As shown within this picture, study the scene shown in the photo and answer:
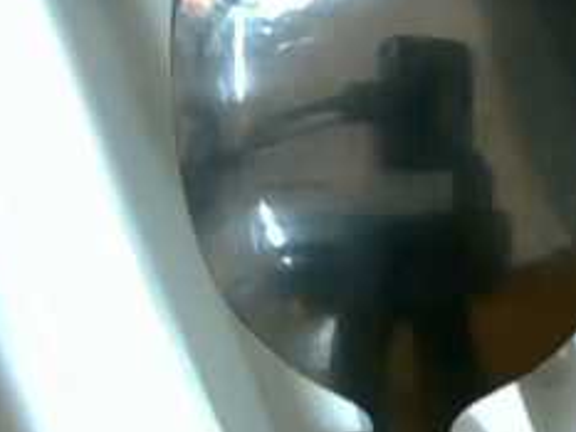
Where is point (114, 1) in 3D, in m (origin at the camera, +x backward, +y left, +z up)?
(-0.318, 0.065, 0.083)

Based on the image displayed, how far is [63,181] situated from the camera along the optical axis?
0.328 m

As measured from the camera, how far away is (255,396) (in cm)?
32.8

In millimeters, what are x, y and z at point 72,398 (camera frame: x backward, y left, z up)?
(-332, 82, -71)

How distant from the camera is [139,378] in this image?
0.332m

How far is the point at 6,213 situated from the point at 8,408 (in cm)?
7.5

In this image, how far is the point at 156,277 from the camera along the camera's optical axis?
293mm

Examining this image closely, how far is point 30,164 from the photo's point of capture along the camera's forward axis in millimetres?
327

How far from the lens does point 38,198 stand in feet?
1.075

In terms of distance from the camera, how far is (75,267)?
329 millimetres

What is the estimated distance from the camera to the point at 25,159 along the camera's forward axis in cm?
32.7

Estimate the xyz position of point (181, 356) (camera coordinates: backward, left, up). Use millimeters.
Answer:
(-286, 35, -48)

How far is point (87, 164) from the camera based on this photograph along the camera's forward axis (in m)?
0.328
